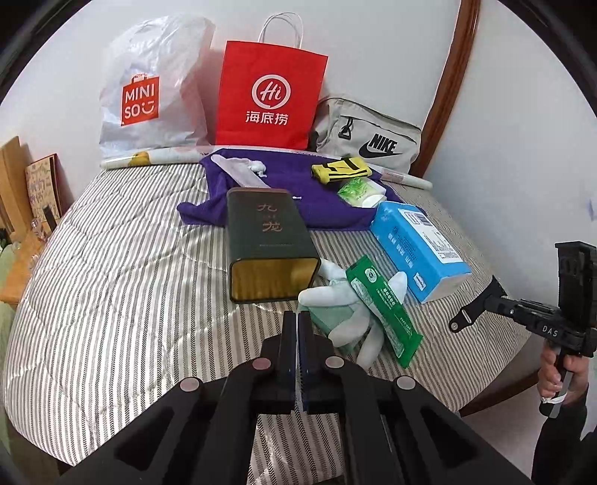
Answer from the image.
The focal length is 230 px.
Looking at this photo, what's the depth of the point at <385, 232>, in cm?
32.7 centimeters
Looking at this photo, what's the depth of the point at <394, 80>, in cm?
51.5 centimeters
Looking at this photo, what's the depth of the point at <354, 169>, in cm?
40.6 centimeters
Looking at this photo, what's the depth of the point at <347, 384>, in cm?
6.2 centimeters
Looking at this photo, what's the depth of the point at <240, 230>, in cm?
20.2 centimeters
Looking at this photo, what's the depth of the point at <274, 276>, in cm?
20.2 centimeters
